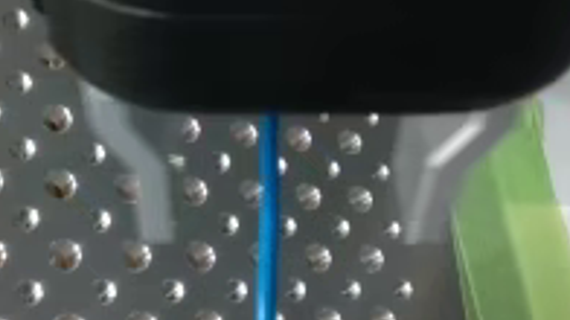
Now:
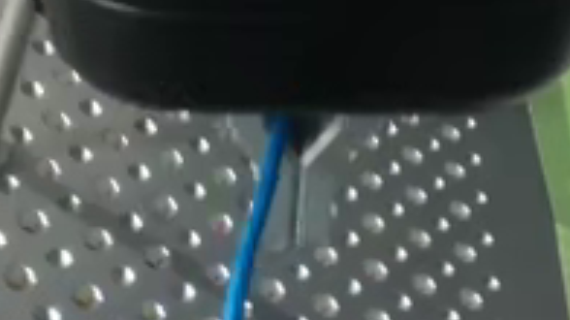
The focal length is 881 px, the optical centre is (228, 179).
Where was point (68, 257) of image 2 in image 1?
out of view
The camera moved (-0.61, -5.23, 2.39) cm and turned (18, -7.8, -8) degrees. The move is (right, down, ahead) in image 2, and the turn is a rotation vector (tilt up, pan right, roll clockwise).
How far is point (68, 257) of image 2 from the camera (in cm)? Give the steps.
Match in image 1: out of view, so can't triangulate
Depth: about 26.7 cm
